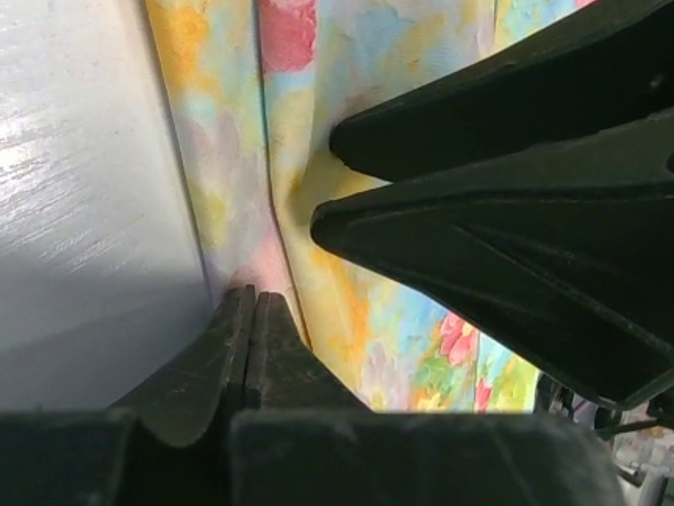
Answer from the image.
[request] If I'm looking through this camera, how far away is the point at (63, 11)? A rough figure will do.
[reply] 9 cm.
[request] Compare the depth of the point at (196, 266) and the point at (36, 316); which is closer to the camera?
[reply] The point at (36, 316).
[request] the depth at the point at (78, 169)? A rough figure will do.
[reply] 10 cm.
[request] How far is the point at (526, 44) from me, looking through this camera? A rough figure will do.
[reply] 13 cm.
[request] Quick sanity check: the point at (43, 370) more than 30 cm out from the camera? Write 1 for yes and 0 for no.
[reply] 0
